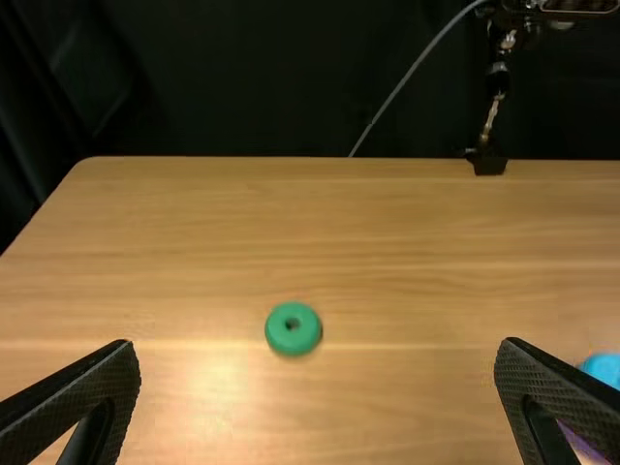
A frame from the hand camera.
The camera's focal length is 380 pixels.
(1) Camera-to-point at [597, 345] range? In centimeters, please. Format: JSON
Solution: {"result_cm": 39.6}
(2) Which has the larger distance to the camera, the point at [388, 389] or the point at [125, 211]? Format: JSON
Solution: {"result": "point at [125, 211]"}
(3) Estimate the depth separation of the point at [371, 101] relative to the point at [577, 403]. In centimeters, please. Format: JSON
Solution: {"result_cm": 59.0}
